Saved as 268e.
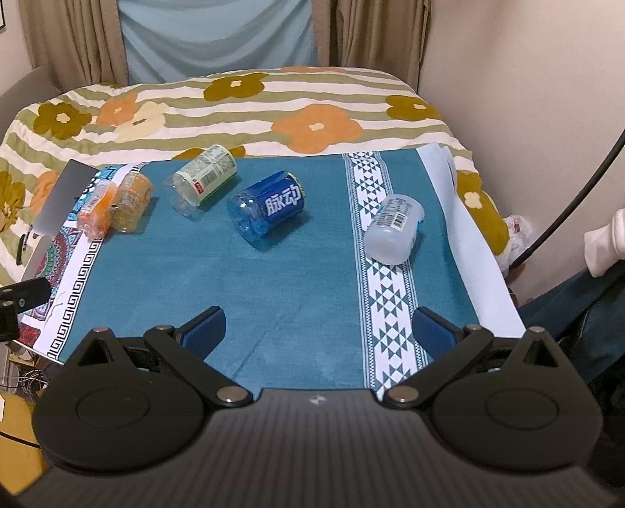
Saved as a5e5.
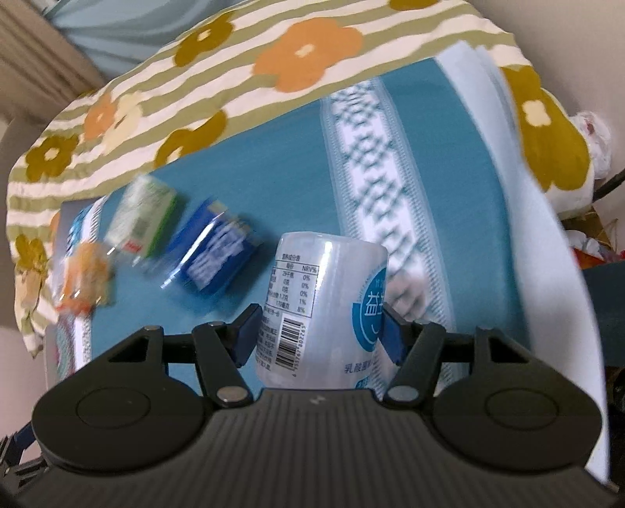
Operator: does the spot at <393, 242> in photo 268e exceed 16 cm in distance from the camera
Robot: Yes.
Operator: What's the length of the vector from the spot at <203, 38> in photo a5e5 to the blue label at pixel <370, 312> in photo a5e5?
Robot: About 106 cm.
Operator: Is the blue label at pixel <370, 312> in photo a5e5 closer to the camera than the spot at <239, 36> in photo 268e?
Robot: Yes.
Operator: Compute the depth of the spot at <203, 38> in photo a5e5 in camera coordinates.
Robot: About 77 cm.
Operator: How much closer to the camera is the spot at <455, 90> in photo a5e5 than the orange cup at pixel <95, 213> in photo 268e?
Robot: 10 cm.
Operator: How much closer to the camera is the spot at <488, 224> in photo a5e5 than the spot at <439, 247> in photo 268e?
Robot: 17 cm.
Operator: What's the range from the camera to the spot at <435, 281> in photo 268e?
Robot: About 34 cm.
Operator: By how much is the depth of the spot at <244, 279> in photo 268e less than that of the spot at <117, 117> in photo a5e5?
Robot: 50 cm.
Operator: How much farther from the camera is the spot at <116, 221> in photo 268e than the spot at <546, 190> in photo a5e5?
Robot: 5 cm.
